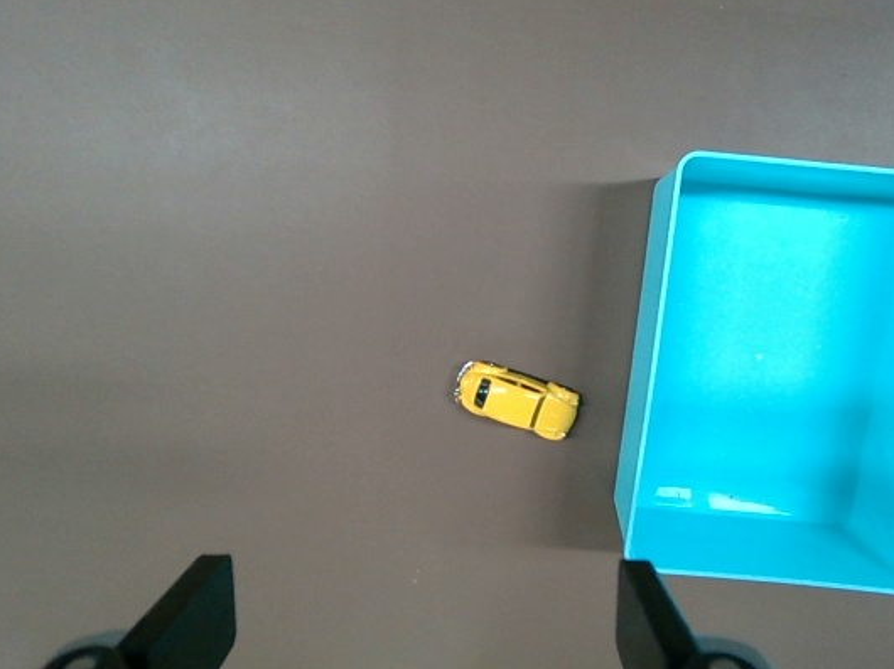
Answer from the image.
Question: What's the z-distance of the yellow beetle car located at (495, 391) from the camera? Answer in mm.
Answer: 558 mm

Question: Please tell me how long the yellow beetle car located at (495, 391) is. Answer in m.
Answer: 0.105 m

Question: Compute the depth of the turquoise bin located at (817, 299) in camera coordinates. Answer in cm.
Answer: 56.8 cm

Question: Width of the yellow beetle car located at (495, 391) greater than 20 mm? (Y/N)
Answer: Y

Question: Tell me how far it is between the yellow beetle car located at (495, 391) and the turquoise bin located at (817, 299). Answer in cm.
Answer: 29.3 cm

